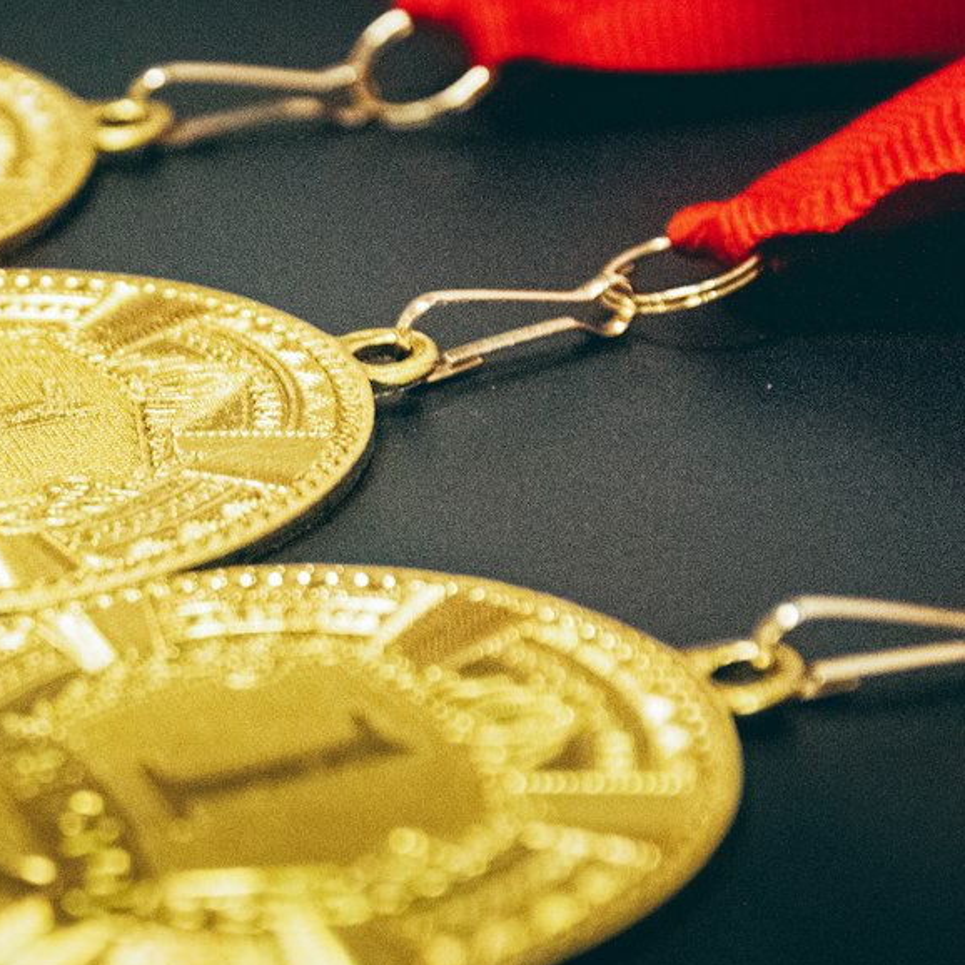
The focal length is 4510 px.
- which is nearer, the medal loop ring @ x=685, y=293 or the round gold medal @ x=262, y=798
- The round gold medal is closer.
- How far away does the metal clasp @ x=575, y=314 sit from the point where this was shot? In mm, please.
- It's about 283 millimeters away.
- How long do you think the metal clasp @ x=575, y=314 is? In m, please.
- I'd guess 0.026 meters.
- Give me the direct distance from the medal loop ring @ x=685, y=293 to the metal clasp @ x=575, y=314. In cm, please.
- About 0.7 centimeters, straight-line.
